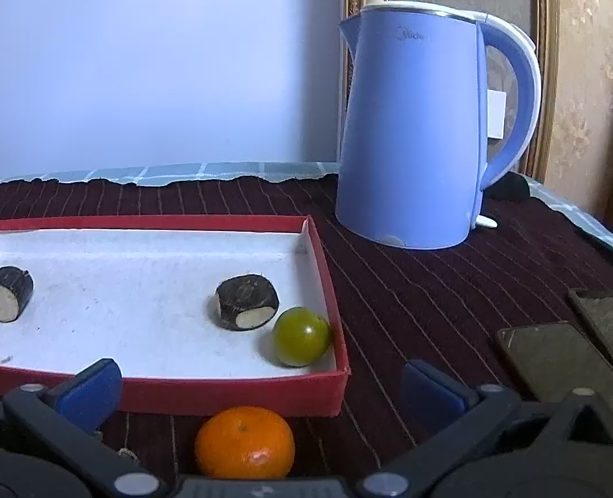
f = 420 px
| the point at (4, 237) depth (from camera) | 0.330 m |
| far object the point at (282, 167) vs the point at (478, 182) | the point at (282, 167) |
| distance from the point at (478, 182) to the point at (523, 75) | 0.120 m |
| the point at (387, 172) ↔ the point at (282, 167) distance | 0.275 m |
| measured depth of the point at (509, 287) | 0.338 m |
